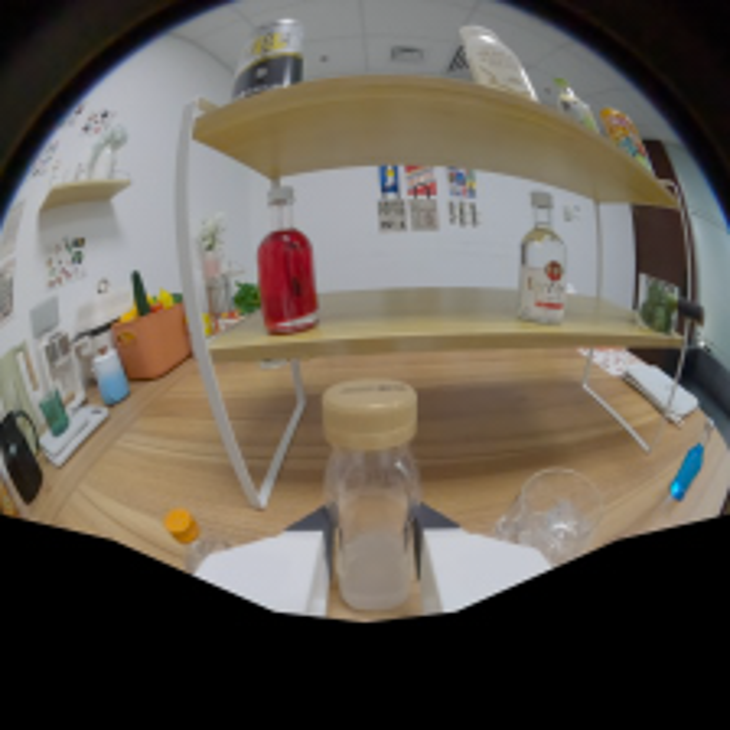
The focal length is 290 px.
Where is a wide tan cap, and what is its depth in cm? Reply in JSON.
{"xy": [369, 412], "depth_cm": 8.9}
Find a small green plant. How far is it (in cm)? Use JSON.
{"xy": [246, 298], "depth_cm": 127.7}
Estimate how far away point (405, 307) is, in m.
0.232
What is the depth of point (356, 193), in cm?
169.0
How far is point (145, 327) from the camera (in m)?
0.479
